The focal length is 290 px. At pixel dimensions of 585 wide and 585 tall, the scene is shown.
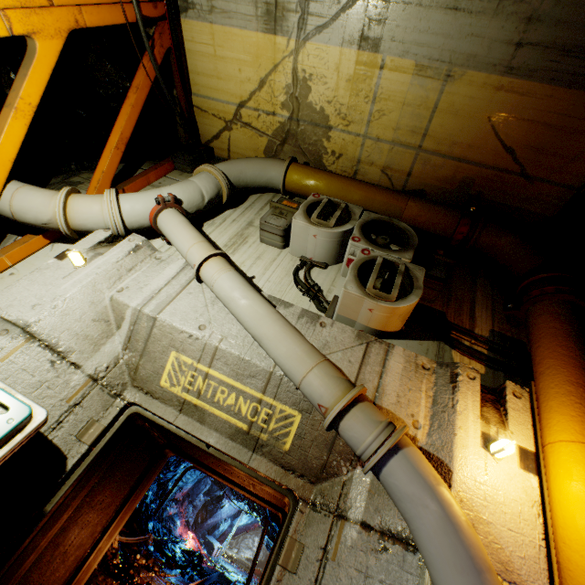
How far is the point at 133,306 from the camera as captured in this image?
10.4 ft

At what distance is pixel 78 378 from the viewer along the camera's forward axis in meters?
2.88

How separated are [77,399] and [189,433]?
1.12 meters

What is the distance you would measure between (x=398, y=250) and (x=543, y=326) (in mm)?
1687

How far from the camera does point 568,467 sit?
7.20 feet

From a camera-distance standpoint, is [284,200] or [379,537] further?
[284,200]

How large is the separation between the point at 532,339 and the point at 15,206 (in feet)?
19.9

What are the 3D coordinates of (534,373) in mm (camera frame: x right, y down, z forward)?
(2423, 811, 2932)

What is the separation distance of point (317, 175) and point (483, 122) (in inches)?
93.4

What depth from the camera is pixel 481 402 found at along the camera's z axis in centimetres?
271

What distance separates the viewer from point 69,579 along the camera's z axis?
3.22 meters

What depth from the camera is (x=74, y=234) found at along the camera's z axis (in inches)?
148

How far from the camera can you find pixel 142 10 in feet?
13.5

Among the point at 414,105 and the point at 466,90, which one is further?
the point at 414,105

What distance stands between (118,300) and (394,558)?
11.1 ft

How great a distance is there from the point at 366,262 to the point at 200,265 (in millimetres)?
1920

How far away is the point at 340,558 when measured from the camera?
2170mm

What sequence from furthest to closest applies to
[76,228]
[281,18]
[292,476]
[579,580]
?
[281,18] > [76,228] > [292,476] > [579,580]

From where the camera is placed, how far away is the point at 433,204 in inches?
171

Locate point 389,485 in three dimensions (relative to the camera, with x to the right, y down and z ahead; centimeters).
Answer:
(66, 131, 199)

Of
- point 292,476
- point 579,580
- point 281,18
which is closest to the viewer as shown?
point 579,580

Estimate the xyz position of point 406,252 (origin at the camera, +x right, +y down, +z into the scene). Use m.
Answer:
(1.41, -0.49, 3.63)

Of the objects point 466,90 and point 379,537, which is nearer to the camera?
point 379,537
